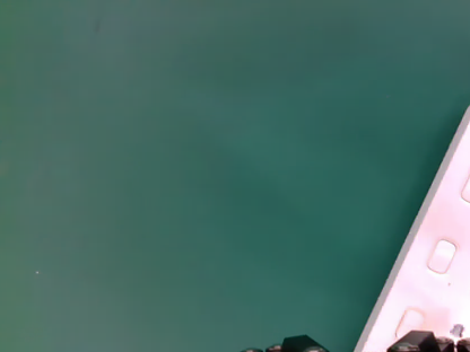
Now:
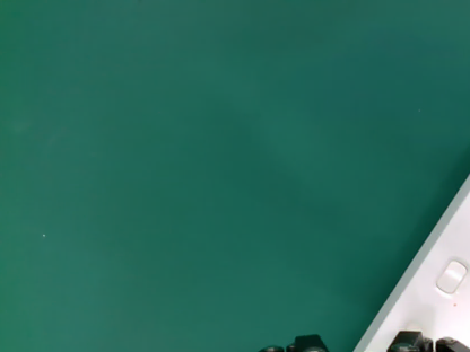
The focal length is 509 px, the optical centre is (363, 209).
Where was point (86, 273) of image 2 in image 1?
[80, 305]
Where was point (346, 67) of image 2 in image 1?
[307, 62]
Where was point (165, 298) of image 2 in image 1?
[162, 318]
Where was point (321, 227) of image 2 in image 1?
[306, 226]
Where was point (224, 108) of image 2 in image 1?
[192, 121]
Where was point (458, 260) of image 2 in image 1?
[445, 238]
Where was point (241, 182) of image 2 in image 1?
[219, 192]
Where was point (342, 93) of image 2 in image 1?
[308, 89]
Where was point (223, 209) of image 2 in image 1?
[205, 222]
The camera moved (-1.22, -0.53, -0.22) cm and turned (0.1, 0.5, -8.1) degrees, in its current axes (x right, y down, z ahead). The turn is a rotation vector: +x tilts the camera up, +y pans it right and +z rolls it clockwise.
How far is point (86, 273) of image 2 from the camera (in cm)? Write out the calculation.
In image 1: (80, 305)
Lens distortion: small
Without the rotation = (80, 305) rotated by (-0.1, -0.5, 8.1) degrees = (63, 265)
Disparity in x = 63 - 86 = -23 px
Pixels from centre = 63 - 363 = -300 px
Depth = (focal length × move right - pixels from centre × move ahead) / disparity = (509 × (-1.22) - (-300) × (-0.22)) / (-23) = (-620.98 - 66) / (-23) = -686.98 / (-23) = 29.9 cm
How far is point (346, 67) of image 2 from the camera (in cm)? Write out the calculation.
In image 1: (307, 62)
Lens distortion: small
Without the rotation = (307, 62) rotated by (-0.1, -0.5, 8.1) degrees = (324, 56)
Disparity in x = 324 - 346 = -22 px
Pixels from centre = 324 - 363 = -39 px
Depth = (focal length × move right - pixels from centre × move ahead) / disparity = (509 × (-1.22) - (-39) × (-0.22)) / (-22) = (-620.98 - 8.58) / (-22) = -629.56 / (-22) = 28.6 cm
